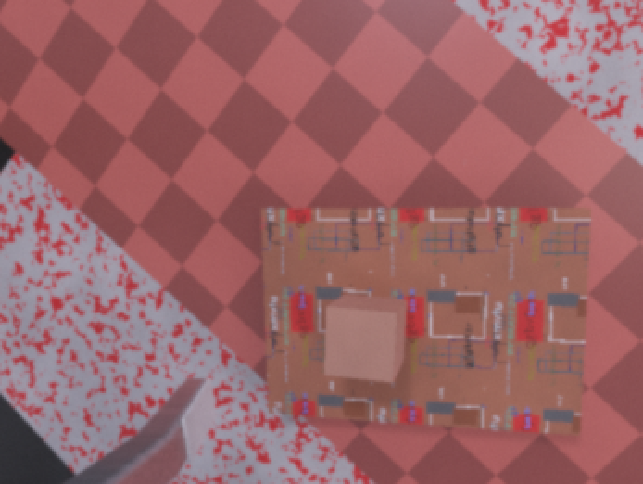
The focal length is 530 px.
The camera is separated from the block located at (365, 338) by 0.256 m.
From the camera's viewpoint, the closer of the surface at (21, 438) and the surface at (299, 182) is the surface at (299, 182).
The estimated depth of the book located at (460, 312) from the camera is 0.276 m.
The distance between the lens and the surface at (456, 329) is 0.277 m.
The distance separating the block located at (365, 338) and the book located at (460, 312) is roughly 0.058 m.
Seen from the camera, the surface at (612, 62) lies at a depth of 0.261 m.
